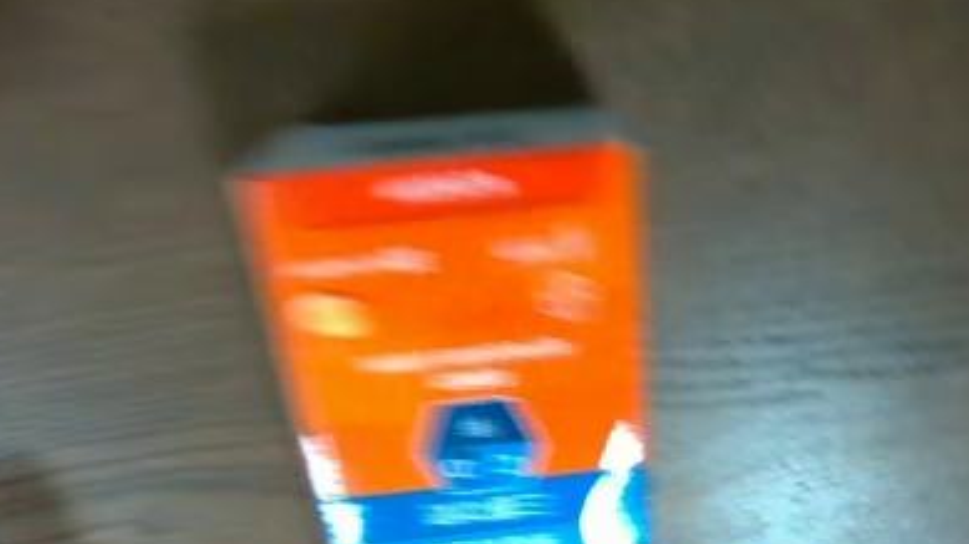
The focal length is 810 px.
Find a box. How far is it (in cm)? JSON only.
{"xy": [441, 227], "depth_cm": 14.2}
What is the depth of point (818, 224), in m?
0.19
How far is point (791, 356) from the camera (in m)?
0.20
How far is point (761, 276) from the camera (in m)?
0.19
